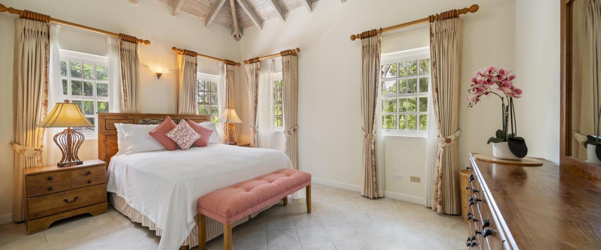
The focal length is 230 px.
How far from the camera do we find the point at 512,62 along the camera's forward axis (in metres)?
2.43

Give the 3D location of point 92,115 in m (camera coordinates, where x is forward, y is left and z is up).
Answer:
(3.18, 2.92, 0.14)

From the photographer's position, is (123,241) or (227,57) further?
(227,57)

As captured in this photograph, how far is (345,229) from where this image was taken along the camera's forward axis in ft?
7.77

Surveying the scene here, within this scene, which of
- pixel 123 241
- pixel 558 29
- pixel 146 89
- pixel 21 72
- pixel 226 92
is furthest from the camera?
pixel 226 92

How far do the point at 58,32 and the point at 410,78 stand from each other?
4644 millimetres

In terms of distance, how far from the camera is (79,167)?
255 cm

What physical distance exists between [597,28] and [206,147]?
147 inches

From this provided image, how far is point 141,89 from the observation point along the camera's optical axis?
3639mm

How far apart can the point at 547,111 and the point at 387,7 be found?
2307 millimetres

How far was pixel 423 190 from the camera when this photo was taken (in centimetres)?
303

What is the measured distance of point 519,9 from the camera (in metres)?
2.34

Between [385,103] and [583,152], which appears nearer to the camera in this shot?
[583,152]

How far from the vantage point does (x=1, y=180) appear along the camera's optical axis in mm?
2529

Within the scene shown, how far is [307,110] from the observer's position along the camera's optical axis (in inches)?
161

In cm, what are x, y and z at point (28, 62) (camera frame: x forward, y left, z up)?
(261, 313, 73)

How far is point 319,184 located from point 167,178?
102 inches

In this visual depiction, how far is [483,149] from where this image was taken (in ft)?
8.64

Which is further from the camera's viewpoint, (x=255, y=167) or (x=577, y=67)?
(x=255, y=167)

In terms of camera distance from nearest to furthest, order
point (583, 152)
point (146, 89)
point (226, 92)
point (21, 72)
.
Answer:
point (583, 152) < point (21, 72) < point (146, 89) < point (226, 92)

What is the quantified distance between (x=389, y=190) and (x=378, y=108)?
3.94 ft

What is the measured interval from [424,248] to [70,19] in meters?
4.90

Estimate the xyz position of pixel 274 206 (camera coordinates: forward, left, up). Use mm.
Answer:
(2996, 338, -1084)
